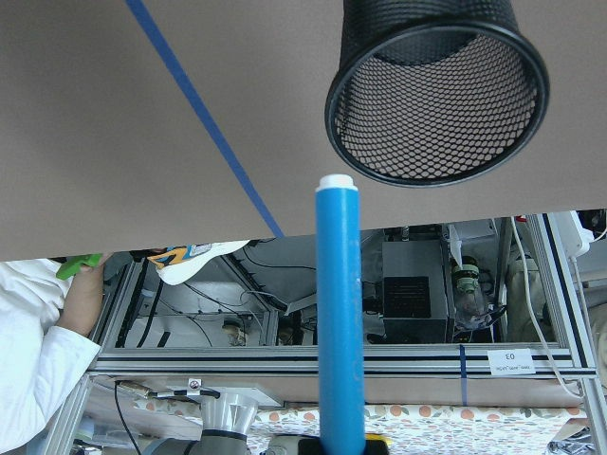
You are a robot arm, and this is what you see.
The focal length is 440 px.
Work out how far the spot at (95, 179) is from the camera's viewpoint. roughly 0.409 metres
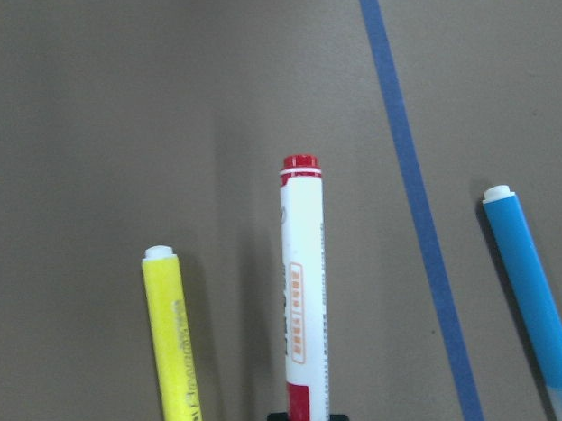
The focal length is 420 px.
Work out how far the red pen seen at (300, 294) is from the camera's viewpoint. roughly 0.133 metres
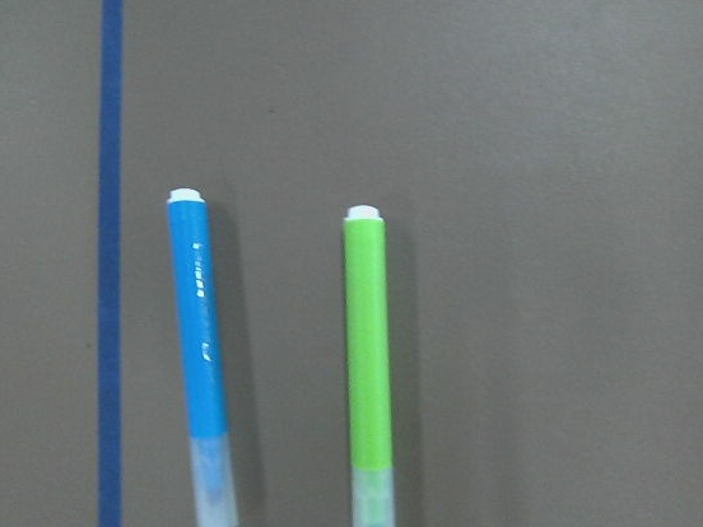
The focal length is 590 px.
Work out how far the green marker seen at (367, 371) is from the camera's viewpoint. roughly 0.220 metres
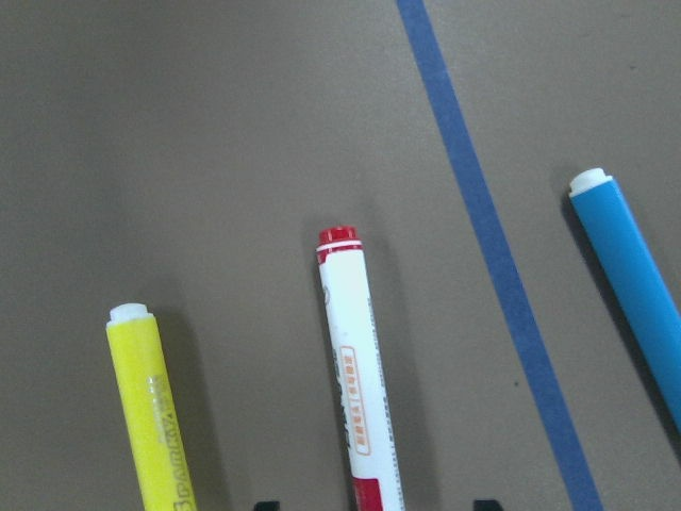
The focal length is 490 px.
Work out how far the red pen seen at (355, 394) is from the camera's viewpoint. roughly 0.157 metres
